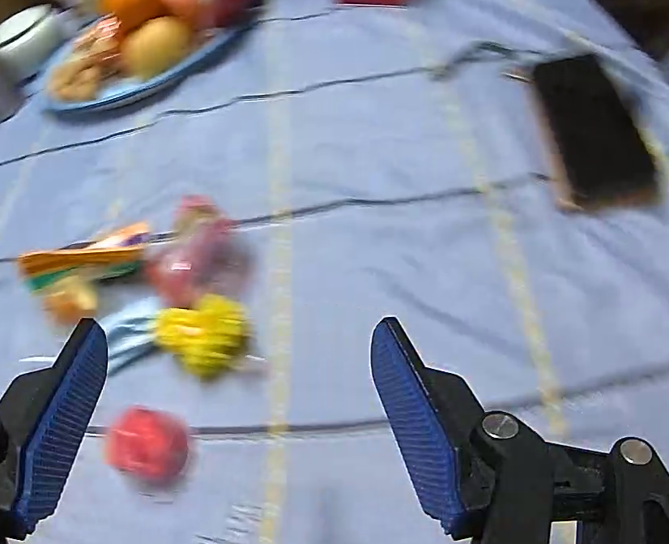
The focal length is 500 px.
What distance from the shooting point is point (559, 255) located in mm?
305

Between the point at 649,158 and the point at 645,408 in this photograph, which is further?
the point at 649,158

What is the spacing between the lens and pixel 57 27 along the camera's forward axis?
24.26 inches

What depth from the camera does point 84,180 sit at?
0.444 metres

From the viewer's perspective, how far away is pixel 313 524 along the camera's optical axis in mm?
240

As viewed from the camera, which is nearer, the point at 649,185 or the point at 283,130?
the point at 649,185

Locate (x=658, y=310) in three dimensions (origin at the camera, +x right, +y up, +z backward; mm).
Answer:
(205, -32, -265)

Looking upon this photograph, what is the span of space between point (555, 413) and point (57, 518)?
0.297 m

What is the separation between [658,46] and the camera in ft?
2.304

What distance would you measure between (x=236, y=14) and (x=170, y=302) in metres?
0.398

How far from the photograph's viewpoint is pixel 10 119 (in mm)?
563

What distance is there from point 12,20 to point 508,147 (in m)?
0.741

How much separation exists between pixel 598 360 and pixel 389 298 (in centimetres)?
13.8

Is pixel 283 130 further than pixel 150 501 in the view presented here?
Yes

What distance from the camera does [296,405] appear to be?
0.283 meters

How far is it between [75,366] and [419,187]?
0.303 meters

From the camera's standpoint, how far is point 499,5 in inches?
18.96

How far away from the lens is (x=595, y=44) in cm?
40.1

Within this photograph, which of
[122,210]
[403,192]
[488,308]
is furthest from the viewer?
[122,210]

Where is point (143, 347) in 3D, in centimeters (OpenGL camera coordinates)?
(-12.4, -5.2, -31.1)

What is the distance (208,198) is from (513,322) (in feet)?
0.832

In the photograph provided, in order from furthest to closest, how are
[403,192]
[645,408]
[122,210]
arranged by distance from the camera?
[122,210], [403,192], [645,408]

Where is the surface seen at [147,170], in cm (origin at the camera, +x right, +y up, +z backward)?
(-17.3, 9.2, -43.2)
